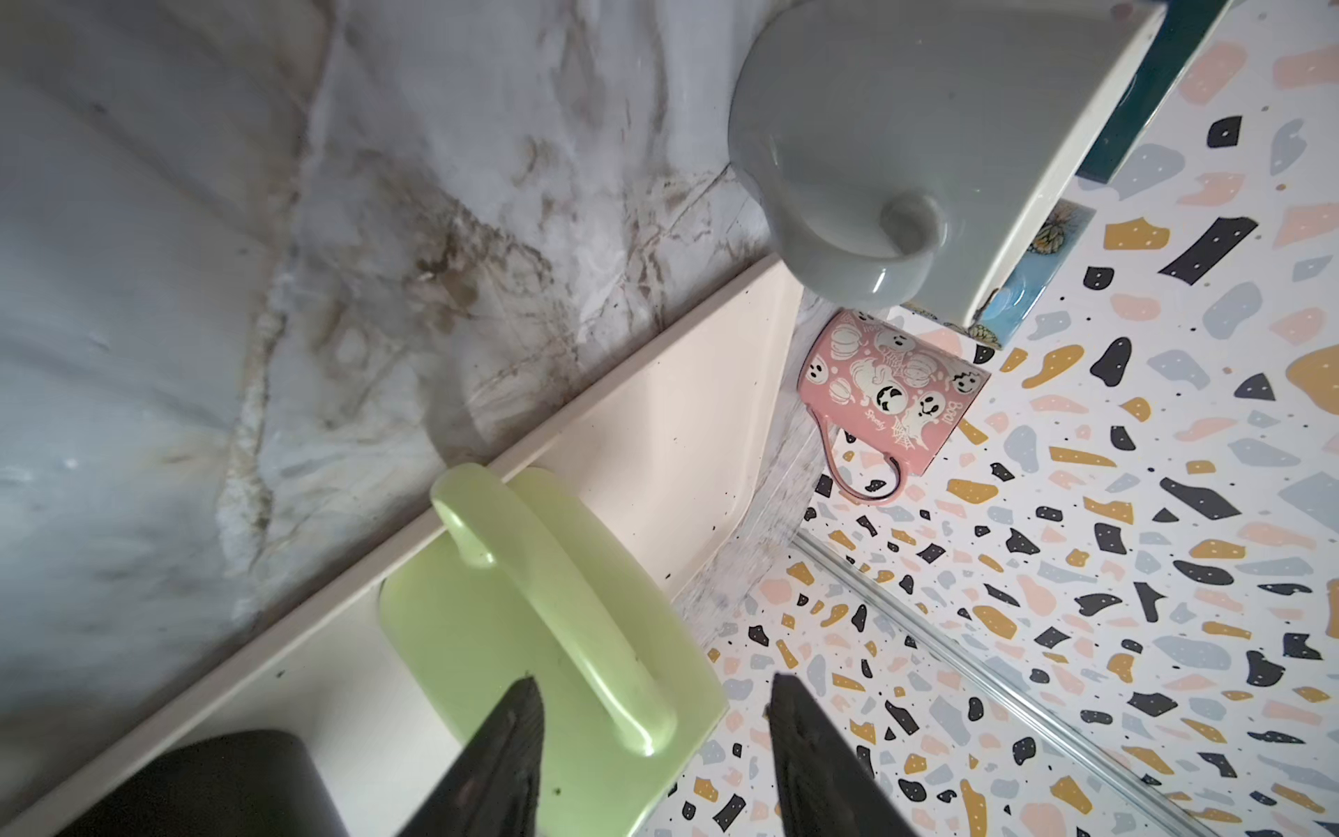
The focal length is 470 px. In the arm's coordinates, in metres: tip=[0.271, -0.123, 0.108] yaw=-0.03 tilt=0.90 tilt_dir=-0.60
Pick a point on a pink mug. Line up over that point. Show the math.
Pink mug: pixel (886, 390)
Going straight down, the gripper lands at: (492, 528)
Error right in the picture ≈ 0.282 m
Error up in the picture ≈ -0.149 m (as if seen from straight overhead; perspective puts the point's pixel above the landing spot)
Picture right, in the arm's axes = (cos(yaw), sin(yaw)) = (cos(-0.03), sin(-0.03)) = (1.000, -0.030)
Picture up, in the arm's axes = (-sin(yaw), cos(yaw)) = (0.030, 1.000)
Move = error right · picture right + error up · picture up = 0.282 · (1.000, -0.030) + (-0.149) · (0.030, 1.000) = (0.278, -0.157) m
New position = tip + move = (0.271, -0.123) + (0.278, -0.157) = (0.549, -0.280) m
Length of the move = √(0.278² + (-0.157)²) = 0.319 m
Lined up to begin with (within 0.02 m)? 0.319 ≥ 0.02, so no
